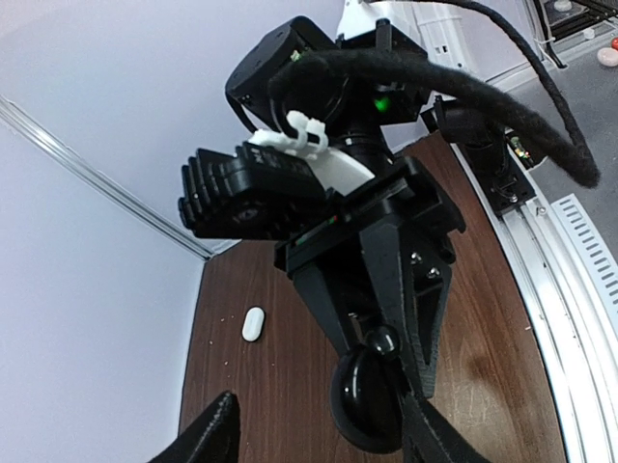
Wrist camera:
[INFO] point [406, 43] ↔ point [369, 207] distance (inches): 6.5
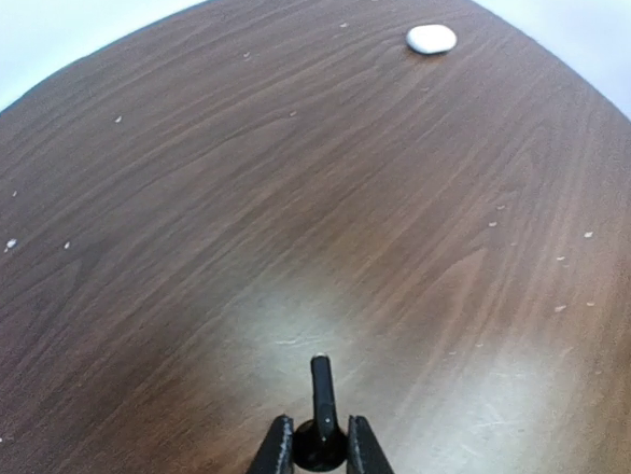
[INFO] point [348, 140] ↔ point [558, 43] distance (inches): 21.3
